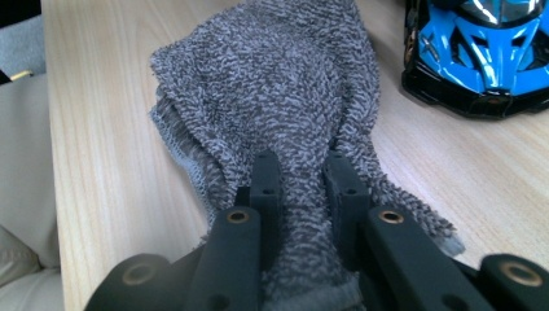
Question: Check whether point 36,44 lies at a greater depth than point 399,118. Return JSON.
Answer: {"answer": true}

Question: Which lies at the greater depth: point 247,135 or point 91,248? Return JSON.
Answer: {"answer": "point 91,248"}

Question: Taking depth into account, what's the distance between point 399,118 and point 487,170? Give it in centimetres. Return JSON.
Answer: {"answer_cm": 4.2}

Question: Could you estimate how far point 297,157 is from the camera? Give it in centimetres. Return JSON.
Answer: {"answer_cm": 9.1}

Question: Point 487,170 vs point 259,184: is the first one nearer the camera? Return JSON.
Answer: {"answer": false}

